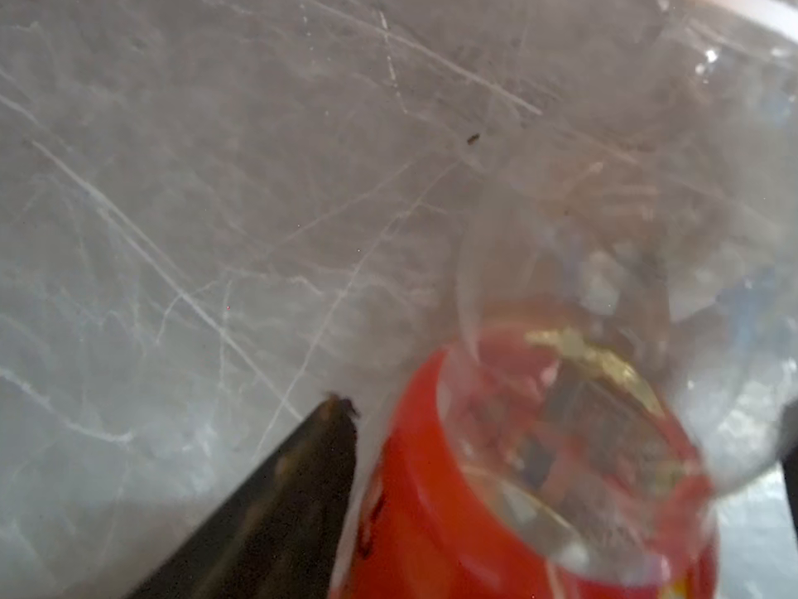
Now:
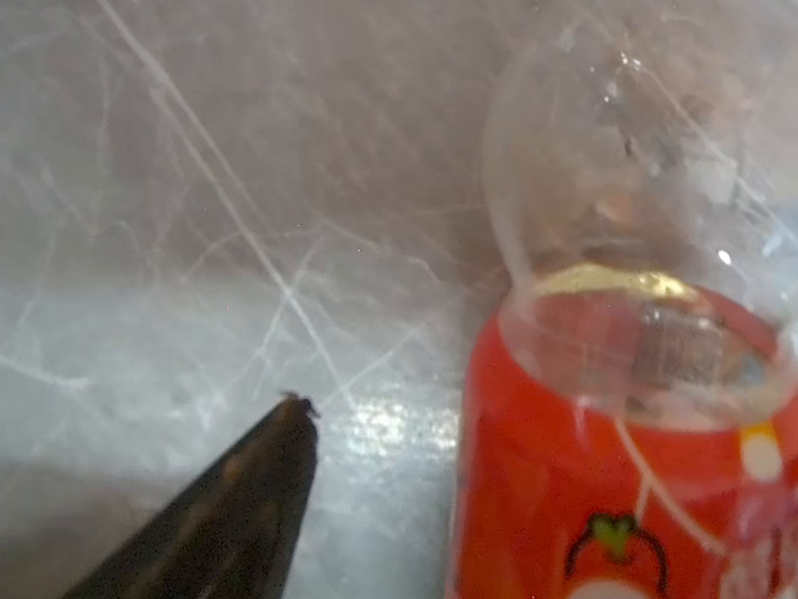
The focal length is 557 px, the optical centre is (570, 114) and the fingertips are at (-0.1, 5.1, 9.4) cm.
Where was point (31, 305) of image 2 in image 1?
[85, 387]
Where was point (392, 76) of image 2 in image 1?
[230, 135]
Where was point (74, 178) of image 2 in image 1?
[78, 289]
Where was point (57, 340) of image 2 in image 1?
[106, 409]
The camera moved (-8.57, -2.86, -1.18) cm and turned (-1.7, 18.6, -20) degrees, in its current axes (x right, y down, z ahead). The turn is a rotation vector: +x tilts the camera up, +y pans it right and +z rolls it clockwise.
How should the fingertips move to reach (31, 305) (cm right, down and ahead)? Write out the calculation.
Match in image 1: (85, 387)
Lens distortion: small
Corrected for the turn = (85, 387) rotated by (1.7, -18.6, 20) degrees = (-486, 189)
Parallax in x = -486 − 31 = -517 px
Pixels from centre = -486 − 570 = -1056 px
Depth = (focal length × move right − pixels from centre × move ahead) / parallax = (557 × (-8.57) − (-1056) × (-1.18)) / (-517) = (-4773.49 − 1246.08) / (-517) = -6019.57 / (-517) = 11.6 cm
Right of the camera ≈ -11.2 cm
Down from the camera ≈ 3.7 cm
From the fingertips = (right, down, depth) − fingertips = (-11.2, 3.7, 11.6) − (-0.1, 5.1, 9.4) = (-11.1, -1.4, 2.2) cm
Is that point where the fingertips would close? no
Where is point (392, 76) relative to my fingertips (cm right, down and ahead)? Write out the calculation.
Match in image 1: (230, 135)
Lens distortion: small
Corrected for the turn = (230, 135) rotated by (1.7, -18.6, 20) degrees = (-68, -72)
Parallax in x = -68 − 392 = -460 px
Pixels from centre = -68 − 570 = -638 px
Depth = (focal length × move right − pixels from centre × move ahead) / parallax = (557 × (-8.57) − (-638) × (-1.18)) / (-460) = (-4773.49 − 752.84) / (-460) = -5526.33 / (-460) = 12.0 cm
Right of the camera = (x − centre x) × depth / focal length = (392 − 570) × 12.0 / 557 = -3.8 cm
Down from the camera = (y − centre y) × depth / focal length = (76 − 114) × 12.0 / 557 = -0.8 cm
From the fingertips = (right, down, depth) − fingertips = (-3.8, -0.8, 12.0) − (-0.1, 5.1, 9.4) = (-3.7, -5.9, 2.6) cm
Is that point where the fingertips would close? no
